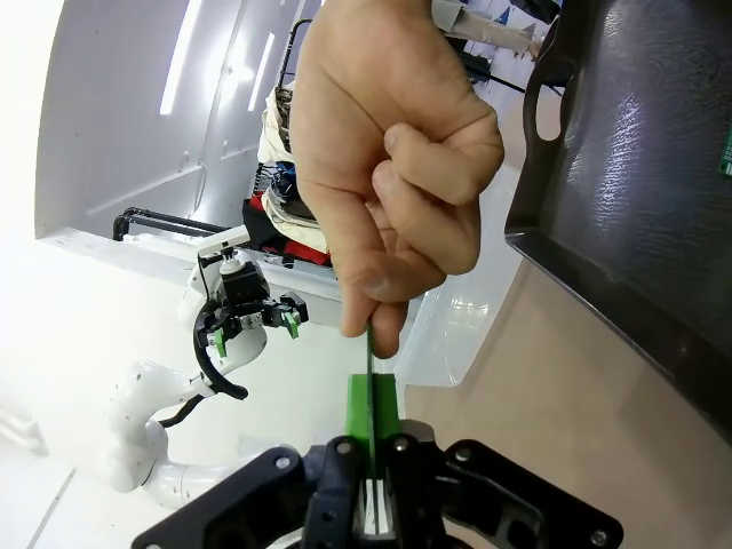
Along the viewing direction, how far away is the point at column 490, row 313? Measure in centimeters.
49.0 centimeters
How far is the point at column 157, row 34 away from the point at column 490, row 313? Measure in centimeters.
286.4 centimeters
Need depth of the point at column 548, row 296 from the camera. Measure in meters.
0.392 meters
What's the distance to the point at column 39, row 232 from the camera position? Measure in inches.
65.5 inches
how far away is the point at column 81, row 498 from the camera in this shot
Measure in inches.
87.0 inches
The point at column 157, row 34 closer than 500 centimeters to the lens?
Yes
